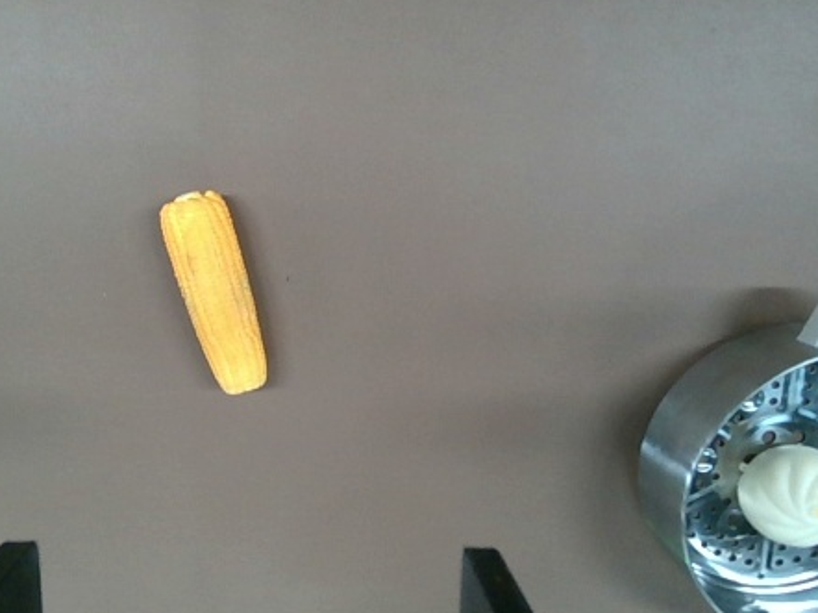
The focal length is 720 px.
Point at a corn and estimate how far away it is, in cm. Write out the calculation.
Pixel: (195, 221)
Edges: (187, 193), (244, 391)
Size in pixels = sqrt((244 - 187)^2 + (391 - 193)^2) = 206 px
True size: about 15.5 cm
Distance from the camera = focal length * true size / size in pixels = 720 * 15.5 / 206 = 54.2 cm
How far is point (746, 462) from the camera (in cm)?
57.8
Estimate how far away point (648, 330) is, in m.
0.566
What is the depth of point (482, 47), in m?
0.522
